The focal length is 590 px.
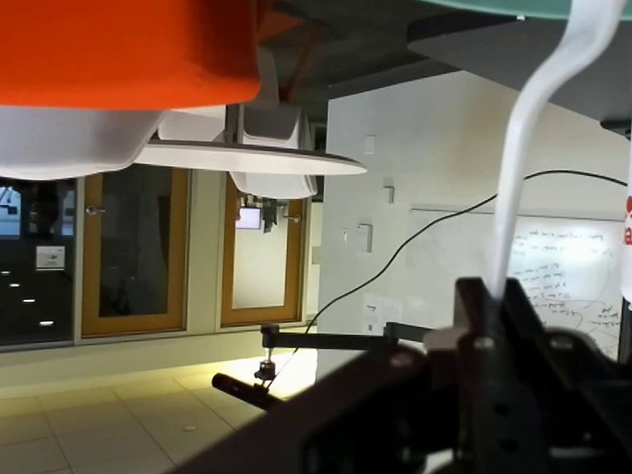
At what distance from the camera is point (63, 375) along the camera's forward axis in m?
4.48

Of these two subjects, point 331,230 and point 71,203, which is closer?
point 331,230

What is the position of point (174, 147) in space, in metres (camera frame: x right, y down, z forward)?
(-0.356, -0.227, 1.563)

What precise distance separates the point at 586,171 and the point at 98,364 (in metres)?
3.71

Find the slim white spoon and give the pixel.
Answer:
(522, 114)

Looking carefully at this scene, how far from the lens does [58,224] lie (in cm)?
465.6

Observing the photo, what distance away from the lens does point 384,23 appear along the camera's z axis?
8.500 feet

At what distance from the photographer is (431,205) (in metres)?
3.14

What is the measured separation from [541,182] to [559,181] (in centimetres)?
8.5

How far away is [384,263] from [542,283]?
3.499 ft

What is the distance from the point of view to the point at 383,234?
3.47 m

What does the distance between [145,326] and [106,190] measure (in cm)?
111.2

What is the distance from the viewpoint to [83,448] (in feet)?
13.10

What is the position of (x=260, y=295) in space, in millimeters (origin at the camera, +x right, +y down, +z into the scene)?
(-457, 496, 5066)

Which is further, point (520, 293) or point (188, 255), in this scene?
point (188, 255)

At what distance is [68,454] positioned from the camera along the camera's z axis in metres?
3.91

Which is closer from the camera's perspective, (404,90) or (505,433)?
(505,433)

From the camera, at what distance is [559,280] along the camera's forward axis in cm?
252.8
